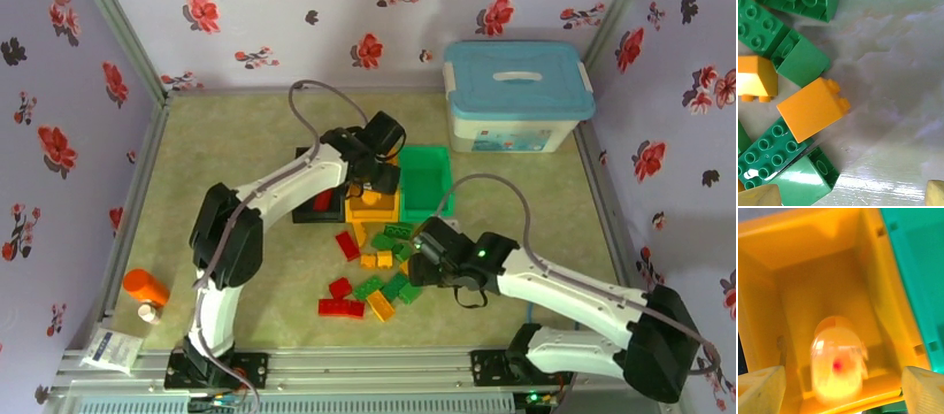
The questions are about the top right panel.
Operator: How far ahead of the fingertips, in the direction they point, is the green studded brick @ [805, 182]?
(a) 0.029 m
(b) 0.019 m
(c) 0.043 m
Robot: (c)
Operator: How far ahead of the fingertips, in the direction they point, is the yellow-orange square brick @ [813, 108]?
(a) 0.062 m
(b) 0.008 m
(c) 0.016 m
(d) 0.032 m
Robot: (a)
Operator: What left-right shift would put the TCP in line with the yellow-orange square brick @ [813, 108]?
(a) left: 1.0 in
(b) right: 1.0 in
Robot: (a)
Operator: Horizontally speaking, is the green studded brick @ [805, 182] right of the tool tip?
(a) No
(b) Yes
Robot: (a)
